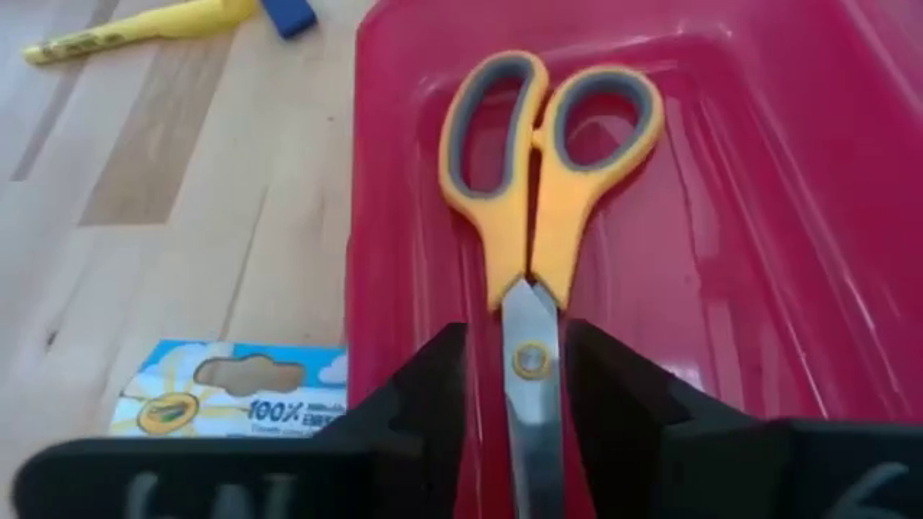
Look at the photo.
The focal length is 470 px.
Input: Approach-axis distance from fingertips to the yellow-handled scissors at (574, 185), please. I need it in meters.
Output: 0.057 meters
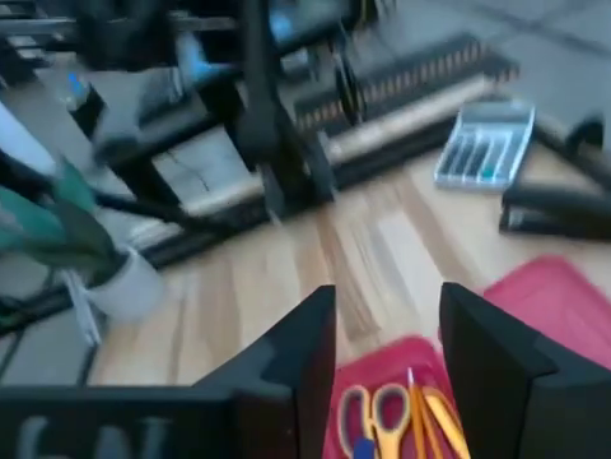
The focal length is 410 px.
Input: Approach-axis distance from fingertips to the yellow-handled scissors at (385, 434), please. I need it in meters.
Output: 0.188 meters
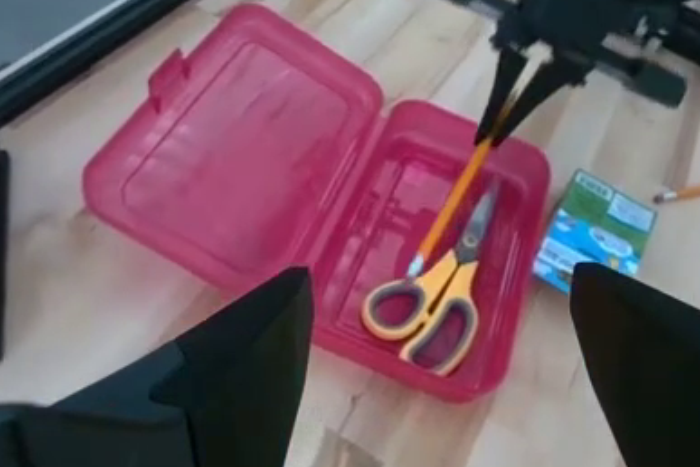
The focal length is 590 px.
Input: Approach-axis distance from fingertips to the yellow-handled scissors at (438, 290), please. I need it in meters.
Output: 0.267 meters
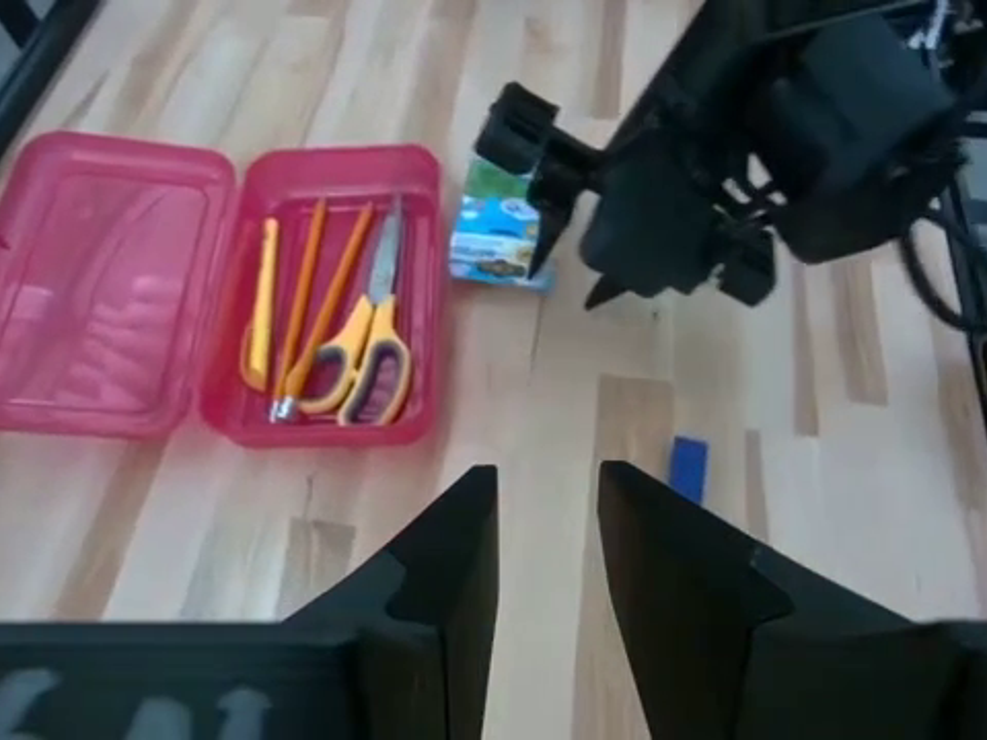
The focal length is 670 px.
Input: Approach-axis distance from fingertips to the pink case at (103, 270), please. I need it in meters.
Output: 0.337 meters
